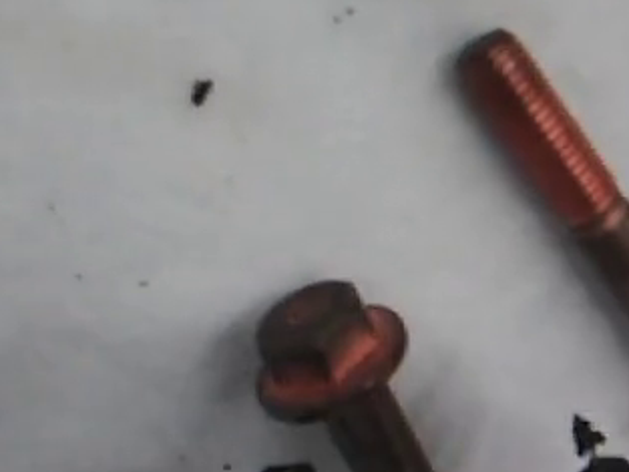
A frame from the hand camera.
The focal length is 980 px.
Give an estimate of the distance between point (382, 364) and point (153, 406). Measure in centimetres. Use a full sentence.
Measured in 3D, the distance from point (382, 364) to point (153, 406) is 3.4 cm.
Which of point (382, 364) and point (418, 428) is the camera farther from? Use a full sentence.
Comparing how far point (382, 364) and point (418, 428) are from the camera, the farther is point (418, 428).
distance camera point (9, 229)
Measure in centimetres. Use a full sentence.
From the lens, point (9, 229) is about 12.8 cm away.
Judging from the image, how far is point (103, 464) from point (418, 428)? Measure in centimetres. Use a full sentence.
From point (103, 464) to point (418, 428) it is 4.4 cm.
